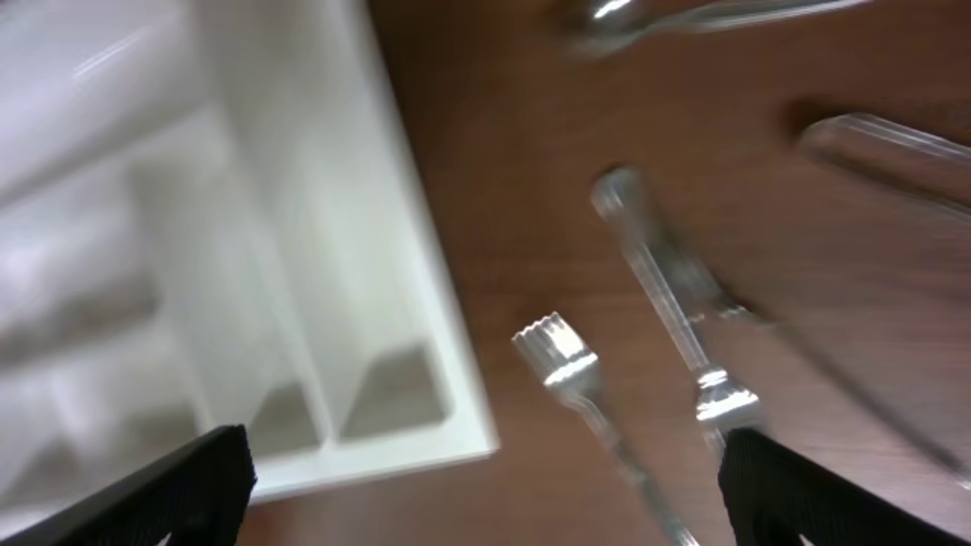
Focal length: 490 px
how far to the thin metal utensil at (706, 293) from the fingertips 19.9 cm
